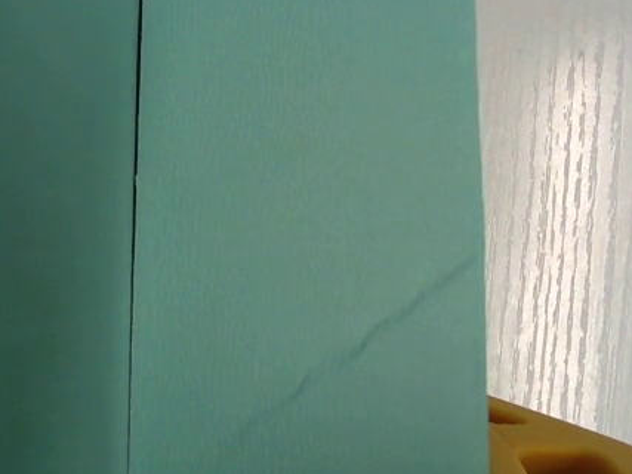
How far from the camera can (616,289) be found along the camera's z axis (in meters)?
0.17

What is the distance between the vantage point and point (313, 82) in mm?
66

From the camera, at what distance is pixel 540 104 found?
0.17 metres

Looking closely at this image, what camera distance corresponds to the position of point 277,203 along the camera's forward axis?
0.07 m

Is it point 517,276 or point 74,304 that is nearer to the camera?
point 74,304

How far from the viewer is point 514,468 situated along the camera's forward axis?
0.07 m

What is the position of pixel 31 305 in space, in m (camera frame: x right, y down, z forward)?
(-0.030, 0.007, 0.060)

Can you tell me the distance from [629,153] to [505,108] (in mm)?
40

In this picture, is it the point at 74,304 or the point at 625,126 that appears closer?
the point at 74,304

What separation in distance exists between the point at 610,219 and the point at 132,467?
15.8 cm

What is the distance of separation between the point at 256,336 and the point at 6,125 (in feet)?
0.12

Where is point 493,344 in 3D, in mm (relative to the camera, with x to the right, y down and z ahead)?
(51, 31, 171)

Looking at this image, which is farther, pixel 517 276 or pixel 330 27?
pixel 517 276

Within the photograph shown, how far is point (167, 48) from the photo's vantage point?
6.4 cm

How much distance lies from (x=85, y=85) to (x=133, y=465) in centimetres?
4.1

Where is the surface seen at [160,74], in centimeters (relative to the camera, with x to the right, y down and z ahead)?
(-1.7, -1.8, 6.3)

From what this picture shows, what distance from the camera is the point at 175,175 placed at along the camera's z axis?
0.208ft

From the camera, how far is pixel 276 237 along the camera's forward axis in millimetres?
65

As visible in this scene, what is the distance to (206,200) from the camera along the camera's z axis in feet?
0.21
